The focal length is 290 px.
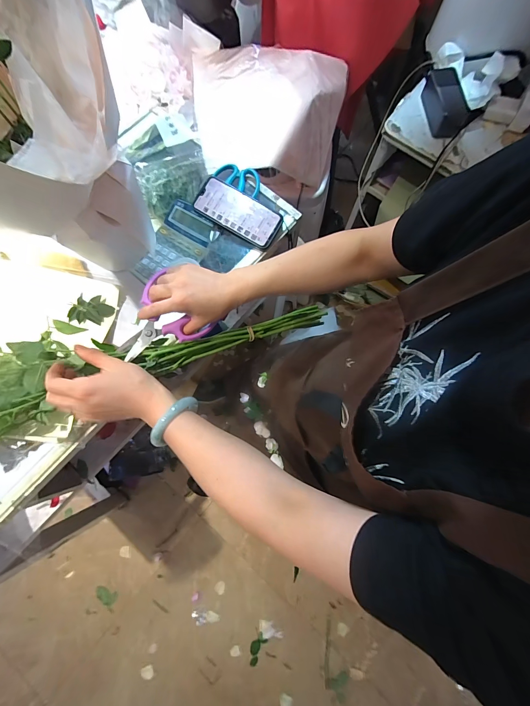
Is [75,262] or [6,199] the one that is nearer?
[6,199]

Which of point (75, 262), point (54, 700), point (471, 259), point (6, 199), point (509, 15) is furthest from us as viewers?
point (54, 700)

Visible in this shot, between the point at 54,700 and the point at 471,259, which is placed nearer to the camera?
the point at 471,259

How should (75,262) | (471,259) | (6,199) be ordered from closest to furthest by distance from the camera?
(471,259) → (6,199) → (75,262)

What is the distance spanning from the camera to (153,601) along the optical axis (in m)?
1.108

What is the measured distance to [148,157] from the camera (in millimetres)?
586

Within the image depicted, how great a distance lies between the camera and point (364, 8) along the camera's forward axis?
90.9 centimetres

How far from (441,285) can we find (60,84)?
39.9 centimetres

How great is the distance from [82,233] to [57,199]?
9.2cm

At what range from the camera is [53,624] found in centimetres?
109.7

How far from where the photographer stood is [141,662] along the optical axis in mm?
1049

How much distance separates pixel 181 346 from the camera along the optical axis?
17.49 inches

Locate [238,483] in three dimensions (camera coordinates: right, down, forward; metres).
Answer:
(-0.028, 0.138, 0.309)

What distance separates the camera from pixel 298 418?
490 millimetres

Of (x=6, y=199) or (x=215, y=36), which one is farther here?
(x=215, y=36)

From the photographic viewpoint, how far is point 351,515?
257mm

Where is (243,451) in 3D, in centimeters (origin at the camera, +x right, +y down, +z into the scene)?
(-2.5, 11.3, 33.5)

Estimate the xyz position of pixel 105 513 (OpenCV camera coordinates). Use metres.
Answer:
(-0.567, 0.570, 1.040)

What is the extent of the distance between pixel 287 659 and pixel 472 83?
184.2cm

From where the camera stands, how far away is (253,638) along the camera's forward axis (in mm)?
1084

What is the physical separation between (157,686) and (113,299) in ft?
4.533

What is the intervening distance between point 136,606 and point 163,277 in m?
1.311

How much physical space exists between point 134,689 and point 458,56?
6.856ft
